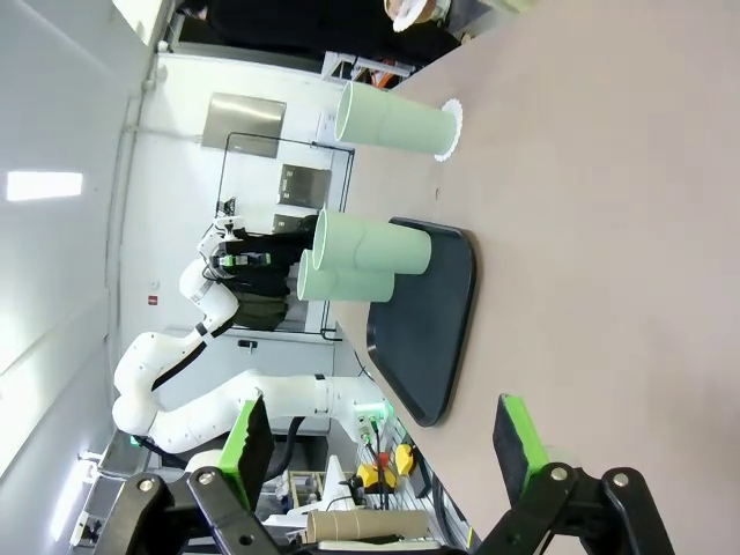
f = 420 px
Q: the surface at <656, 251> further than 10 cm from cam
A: Yep
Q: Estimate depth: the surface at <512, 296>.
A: 41 cm
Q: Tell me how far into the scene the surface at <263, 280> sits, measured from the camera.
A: 404 cm
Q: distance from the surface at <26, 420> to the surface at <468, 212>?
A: 292 cm
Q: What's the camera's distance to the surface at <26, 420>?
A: 194 cm
